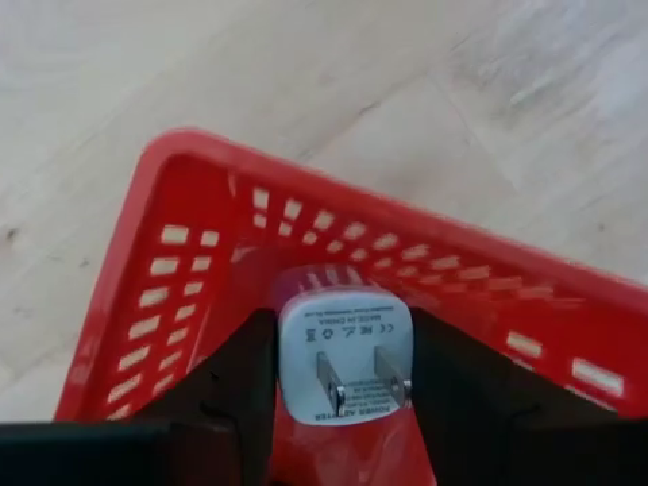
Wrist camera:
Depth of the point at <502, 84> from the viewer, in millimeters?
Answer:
~138 millimeters.
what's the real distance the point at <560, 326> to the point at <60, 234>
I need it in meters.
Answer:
~0.140 meters.
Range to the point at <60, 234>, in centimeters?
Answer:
~12.6 centimeters.
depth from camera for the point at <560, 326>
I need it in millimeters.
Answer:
~111 millimeters.
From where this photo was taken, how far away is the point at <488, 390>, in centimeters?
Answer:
~6.7 centimeters.
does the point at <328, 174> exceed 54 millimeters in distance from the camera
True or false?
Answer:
True.
